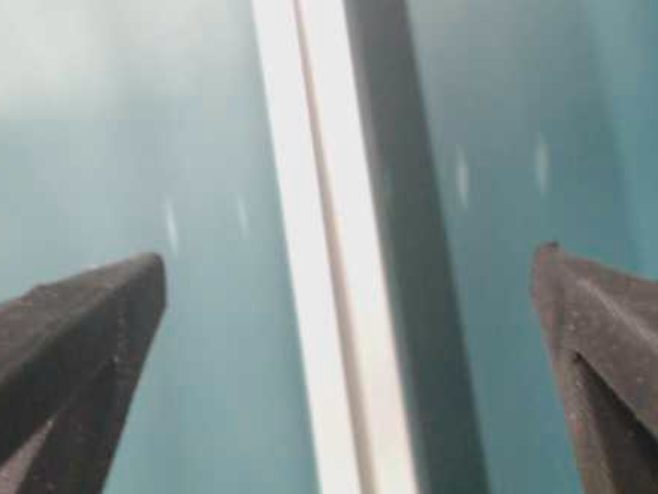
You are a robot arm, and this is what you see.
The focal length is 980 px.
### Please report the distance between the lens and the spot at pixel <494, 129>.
37.9 cm.

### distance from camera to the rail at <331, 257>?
36.7 cm.

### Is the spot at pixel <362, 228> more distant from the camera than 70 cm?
No.

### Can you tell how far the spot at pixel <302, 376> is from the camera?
36.6 cm.

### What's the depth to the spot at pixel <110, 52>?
40.8 cm.

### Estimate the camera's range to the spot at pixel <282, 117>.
38.0 cm.

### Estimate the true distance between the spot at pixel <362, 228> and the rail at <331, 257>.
1.7 cm.

